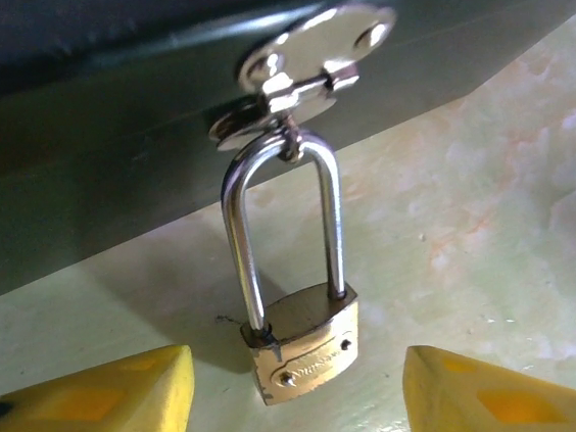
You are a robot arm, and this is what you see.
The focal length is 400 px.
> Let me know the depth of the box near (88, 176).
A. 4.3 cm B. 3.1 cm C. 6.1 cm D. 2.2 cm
C. 6.1 cm
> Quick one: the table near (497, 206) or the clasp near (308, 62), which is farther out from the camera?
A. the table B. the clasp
A. the table
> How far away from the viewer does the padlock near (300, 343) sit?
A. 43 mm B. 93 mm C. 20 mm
B. 93 mm
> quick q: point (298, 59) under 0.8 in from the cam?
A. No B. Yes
A. No
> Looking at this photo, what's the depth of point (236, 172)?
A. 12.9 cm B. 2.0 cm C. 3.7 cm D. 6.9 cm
D. 6.9 cm
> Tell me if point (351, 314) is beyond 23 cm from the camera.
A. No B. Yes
A. No
